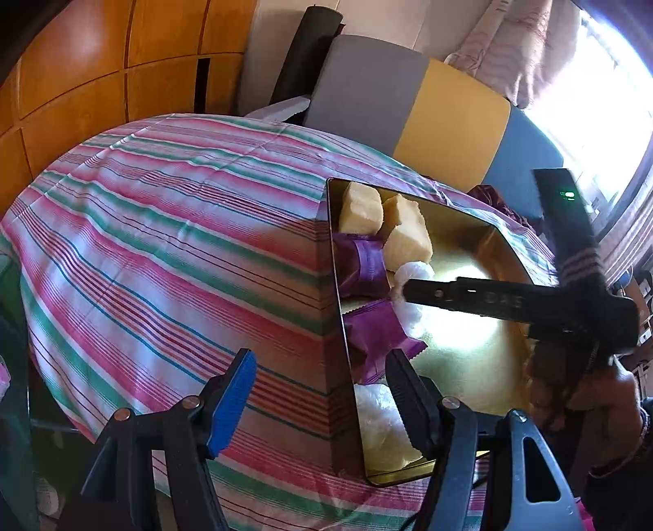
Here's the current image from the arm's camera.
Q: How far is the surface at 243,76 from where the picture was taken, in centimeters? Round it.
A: That's 94 cm.
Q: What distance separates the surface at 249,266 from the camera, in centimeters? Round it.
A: 23 cm or so.
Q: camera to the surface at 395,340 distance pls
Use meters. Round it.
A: Looks like 0.17 m.
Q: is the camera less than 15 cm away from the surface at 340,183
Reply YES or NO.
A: NO
